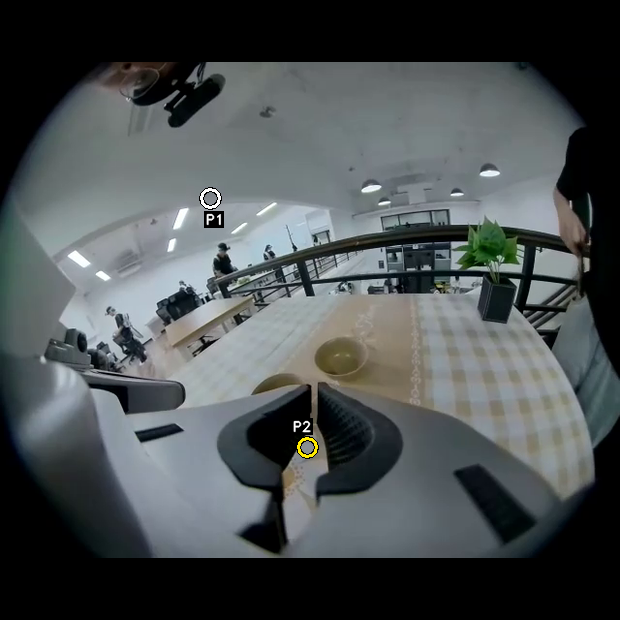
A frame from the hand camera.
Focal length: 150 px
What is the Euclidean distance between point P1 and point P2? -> roughly 276.2 cm
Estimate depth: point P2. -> roughly 18.9 cm
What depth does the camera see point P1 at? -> roughly 153.0 cm
